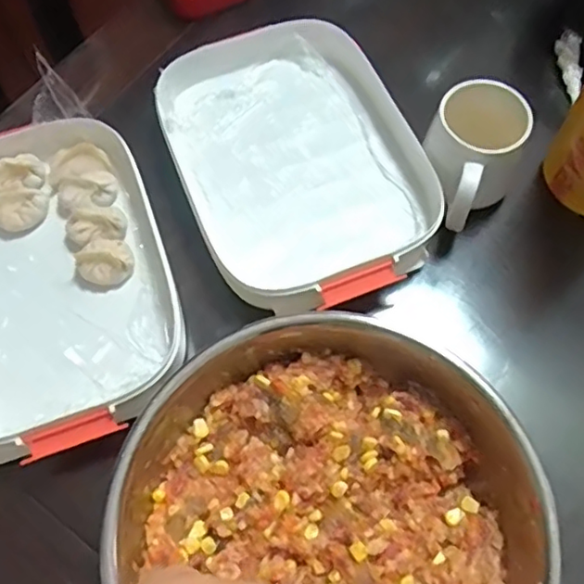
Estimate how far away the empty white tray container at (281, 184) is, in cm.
58.2
